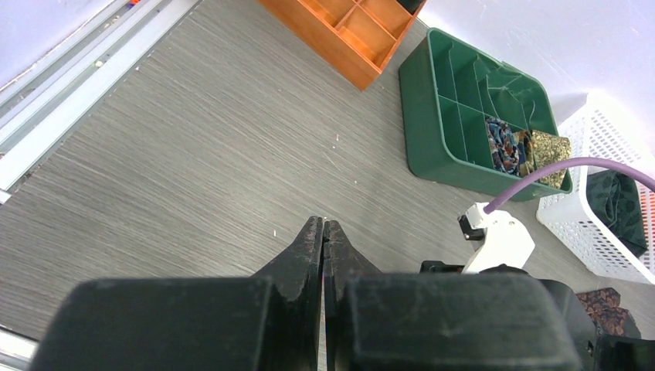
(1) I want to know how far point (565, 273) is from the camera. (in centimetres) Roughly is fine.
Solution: 61 centimetres
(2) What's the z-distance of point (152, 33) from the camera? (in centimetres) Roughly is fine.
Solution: 39 centimetres
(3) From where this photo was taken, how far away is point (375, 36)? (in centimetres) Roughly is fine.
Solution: 53 centimetres
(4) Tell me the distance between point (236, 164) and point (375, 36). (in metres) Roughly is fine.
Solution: 0.32 metres
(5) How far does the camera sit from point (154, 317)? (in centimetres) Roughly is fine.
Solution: 3 centimetres
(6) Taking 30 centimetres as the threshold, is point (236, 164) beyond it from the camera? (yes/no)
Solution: yes
